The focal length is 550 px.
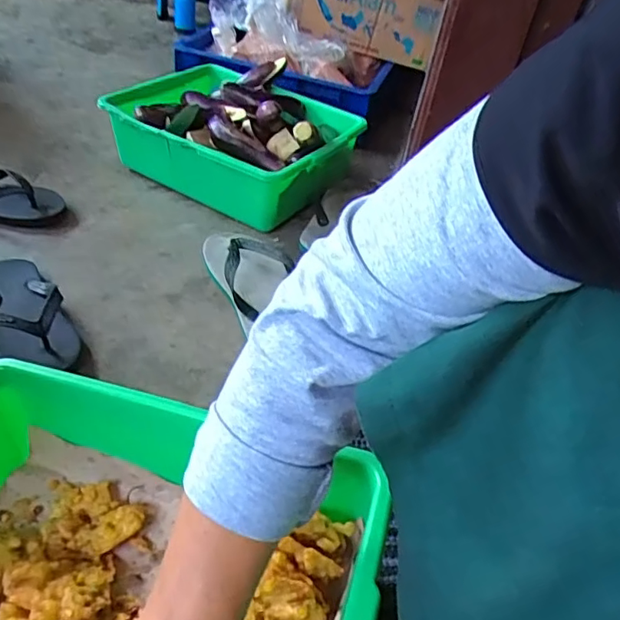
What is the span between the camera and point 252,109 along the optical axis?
3.393 feet

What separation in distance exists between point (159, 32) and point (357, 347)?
178.0 centimetres

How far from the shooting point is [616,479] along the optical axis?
223 mm

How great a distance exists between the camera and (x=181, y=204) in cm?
95.5

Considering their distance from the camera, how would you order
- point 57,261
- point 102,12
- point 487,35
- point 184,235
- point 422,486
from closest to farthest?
1. point 422,486
2. point 487,35
3. point 57,261
4. point 184,235
5. point 102,12

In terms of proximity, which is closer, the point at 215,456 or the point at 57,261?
the point at 215,456

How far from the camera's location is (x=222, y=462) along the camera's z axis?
294 millimetres

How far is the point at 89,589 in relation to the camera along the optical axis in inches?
17.21

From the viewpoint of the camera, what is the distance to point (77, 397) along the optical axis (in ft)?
1.640

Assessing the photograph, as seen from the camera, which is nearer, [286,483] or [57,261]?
[286,483]

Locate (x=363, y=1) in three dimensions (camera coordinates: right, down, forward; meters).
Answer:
(0.103, -0.595, 1.070)

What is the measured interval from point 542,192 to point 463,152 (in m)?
0.053

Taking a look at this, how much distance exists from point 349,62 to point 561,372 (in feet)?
3.609

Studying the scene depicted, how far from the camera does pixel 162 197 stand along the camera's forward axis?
983mm

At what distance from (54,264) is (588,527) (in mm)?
767

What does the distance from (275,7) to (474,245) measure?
1032 millimetres

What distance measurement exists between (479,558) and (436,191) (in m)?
0.181

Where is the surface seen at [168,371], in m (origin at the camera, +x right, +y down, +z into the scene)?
(-0.174, 0.076, 0.680)

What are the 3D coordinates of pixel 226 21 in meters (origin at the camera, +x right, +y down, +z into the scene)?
(-0.178, -0.619, 1.187)

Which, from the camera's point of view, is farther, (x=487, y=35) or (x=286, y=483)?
(x=487, y=35)

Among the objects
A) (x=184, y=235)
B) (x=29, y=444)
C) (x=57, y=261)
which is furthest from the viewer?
(x=184, y=235)

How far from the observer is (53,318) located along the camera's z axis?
66.9 centimetres

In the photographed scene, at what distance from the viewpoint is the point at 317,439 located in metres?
0.295
